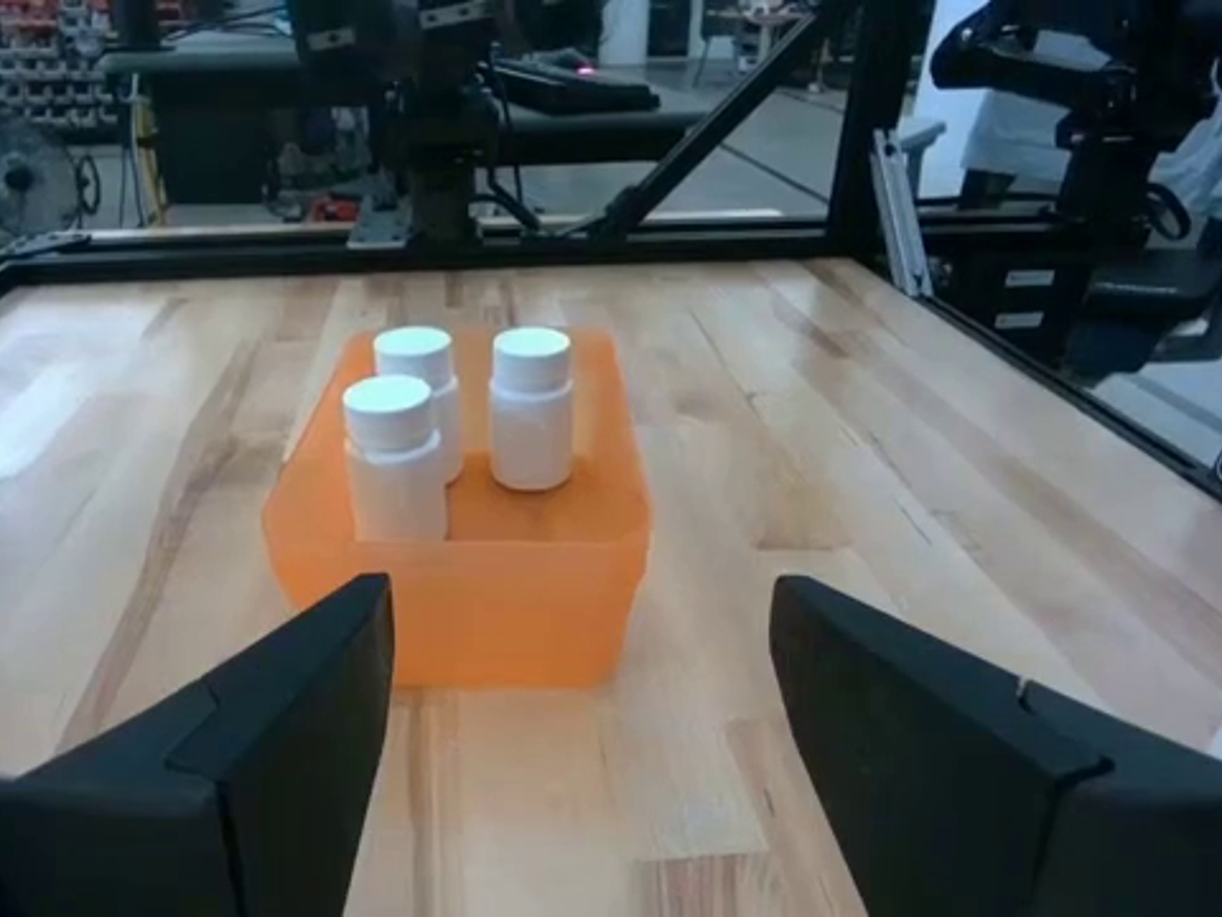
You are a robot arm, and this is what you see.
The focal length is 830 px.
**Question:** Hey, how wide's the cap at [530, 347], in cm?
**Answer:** That'd be about 3.3 cm.

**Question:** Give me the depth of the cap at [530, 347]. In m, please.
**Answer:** Roughly 0.371 m from the viewpoint.

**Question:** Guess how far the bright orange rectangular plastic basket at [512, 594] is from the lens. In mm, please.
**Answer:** It's 268 mm away.

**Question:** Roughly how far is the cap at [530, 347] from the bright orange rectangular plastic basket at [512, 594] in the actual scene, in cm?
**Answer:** Close to 14.0 cm.

